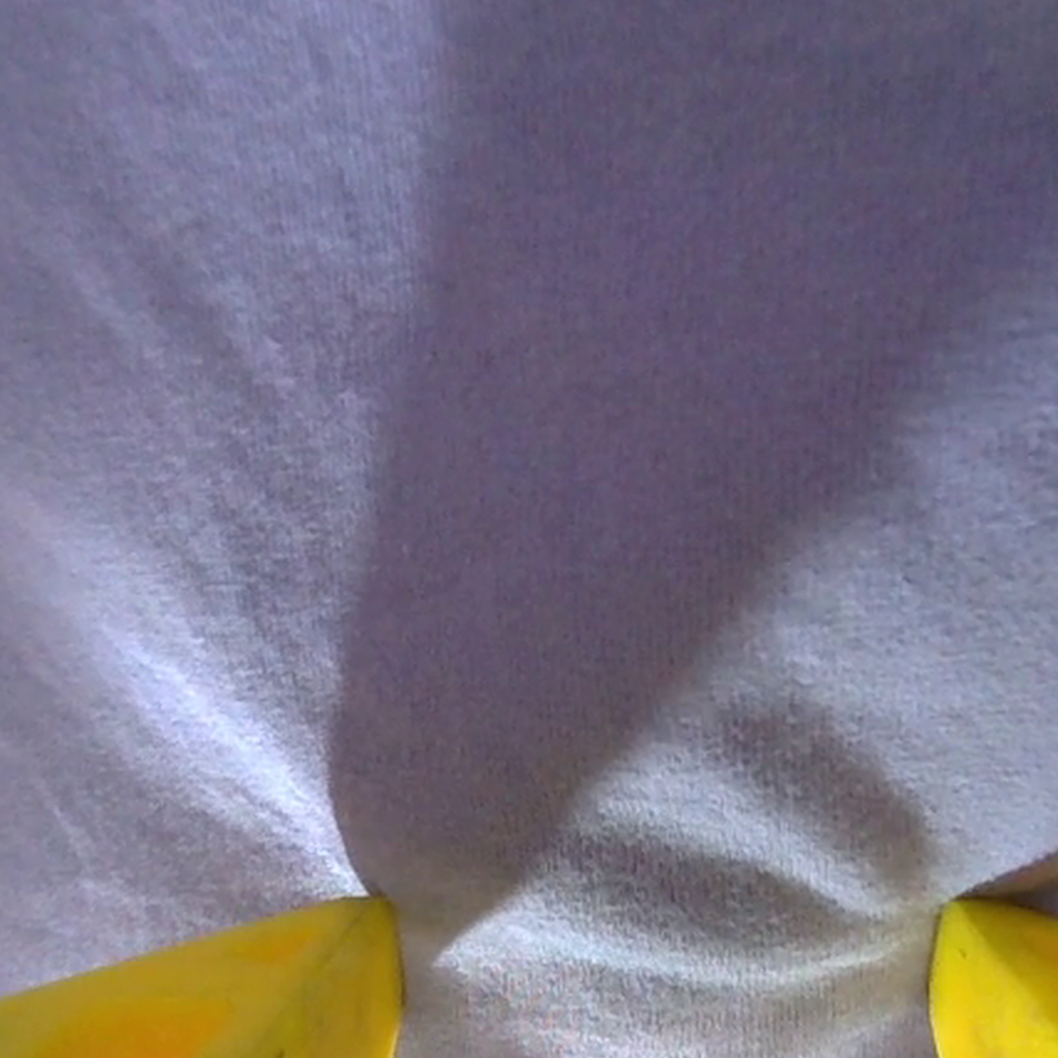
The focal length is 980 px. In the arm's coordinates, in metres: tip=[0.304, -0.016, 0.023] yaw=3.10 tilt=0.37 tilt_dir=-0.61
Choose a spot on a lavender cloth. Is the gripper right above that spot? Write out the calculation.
Lavender cloth: pixel (642, 479)
Spot straight below the gripper: (662, 888)
Gap right in the image ≈ -0.002 m
Gap up in the image ≈ 0.041 m
Image right, in the arm's axes = (cos(yaw), sin(yaw)) = (cos(3.10), sin(3.10)) = (-0.999, 0.042)
Image up, in the arm's axes = (-sin(yaw), cos(yaw)) = (-0.042, -0.999)
Move = gap right × image right + gap up × image up = -0.002 × (-0.999, 0.042) + 0.041 × (-0.042, -0.999) = (0.000, -0.041) m
Goal = tip + move = (0.304, -0.016) + (0.000, -0.041) = (0.304, -0.057) m
Length of the move = √(0.000² + (-0.041)²) = 0.041 m
Lined up (within 0.02 m)? 0.041 ≥ 0.02, so no
